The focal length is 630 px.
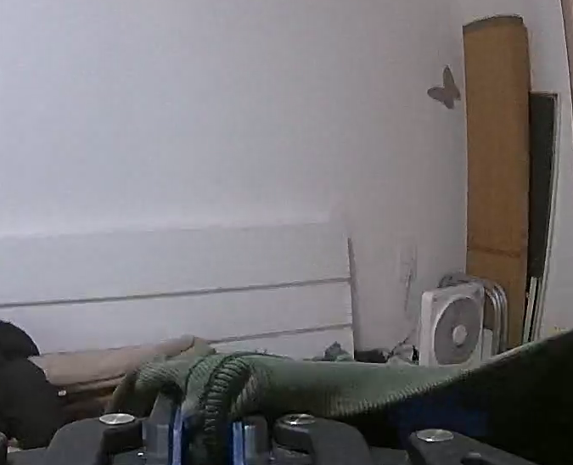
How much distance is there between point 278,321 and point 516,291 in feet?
2.83

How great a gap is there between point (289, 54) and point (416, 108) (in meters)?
0.55

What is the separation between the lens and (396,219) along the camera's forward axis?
2.35 m

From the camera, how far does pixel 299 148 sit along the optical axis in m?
2.19

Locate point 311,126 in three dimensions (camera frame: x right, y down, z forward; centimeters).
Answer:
(8.9, -36.9, 220.0)

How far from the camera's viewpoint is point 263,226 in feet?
7.01

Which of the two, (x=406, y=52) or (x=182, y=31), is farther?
(x=406, y=52)

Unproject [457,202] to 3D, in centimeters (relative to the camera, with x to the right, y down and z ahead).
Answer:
(68.0, -11.9, 245.9)

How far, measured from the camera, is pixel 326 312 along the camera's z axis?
222.0cm

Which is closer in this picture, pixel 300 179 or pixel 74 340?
pixel 74 340

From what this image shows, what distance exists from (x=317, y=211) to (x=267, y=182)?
0.21 m

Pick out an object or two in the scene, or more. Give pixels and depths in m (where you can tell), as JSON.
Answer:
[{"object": "green garment", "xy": [364, 380]}, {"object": "headboard", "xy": [92, 270], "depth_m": 1.902}]

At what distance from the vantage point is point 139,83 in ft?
6.45

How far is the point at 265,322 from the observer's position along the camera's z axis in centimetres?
212.4

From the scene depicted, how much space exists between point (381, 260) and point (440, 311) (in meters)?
0.33

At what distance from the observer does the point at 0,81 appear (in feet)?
5.88

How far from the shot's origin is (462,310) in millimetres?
2157
